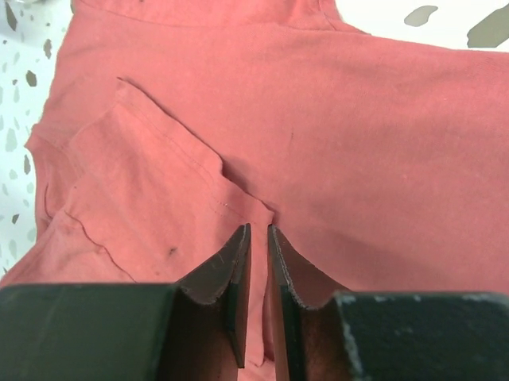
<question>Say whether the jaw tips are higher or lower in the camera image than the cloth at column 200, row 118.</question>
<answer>The jaw tips are lower in the camera image.</answer>
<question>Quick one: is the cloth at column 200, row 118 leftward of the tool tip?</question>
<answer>Yep.</answer>
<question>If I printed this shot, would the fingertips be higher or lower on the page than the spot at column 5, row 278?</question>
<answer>The fingertips are higher in the shot.</answer>
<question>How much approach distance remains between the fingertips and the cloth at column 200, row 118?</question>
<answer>0.093 metres ahead.</answer>
